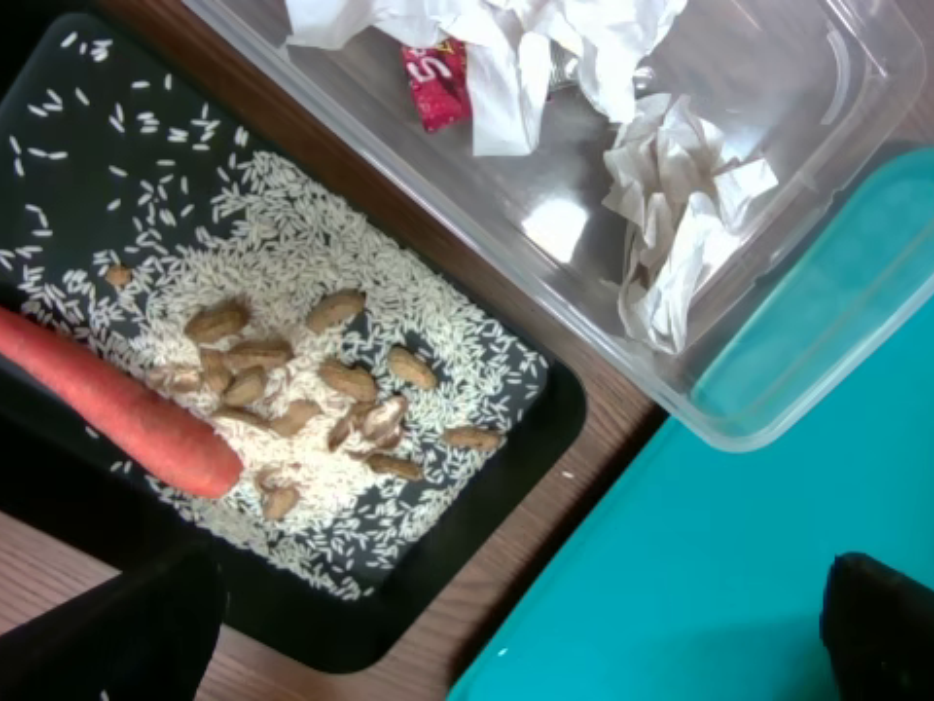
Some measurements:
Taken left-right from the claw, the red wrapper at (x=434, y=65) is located 1.3 in to the left.
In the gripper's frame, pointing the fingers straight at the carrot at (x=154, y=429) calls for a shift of 6.2 in to the left and 3.0 in down.
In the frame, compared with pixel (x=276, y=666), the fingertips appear higher.
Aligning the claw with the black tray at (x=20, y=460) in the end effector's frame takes 8.6 in to the left and 3.5 in down.
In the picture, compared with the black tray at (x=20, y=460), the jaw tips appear lower.
